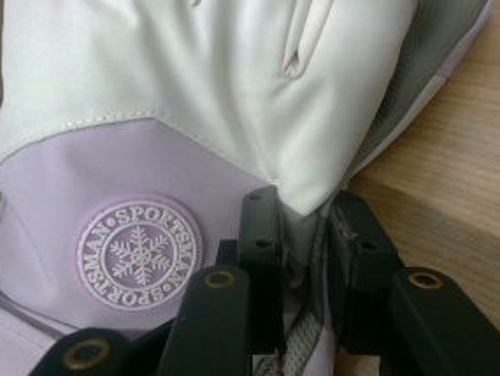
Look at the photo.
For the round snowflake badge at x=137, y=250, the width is 29mm.
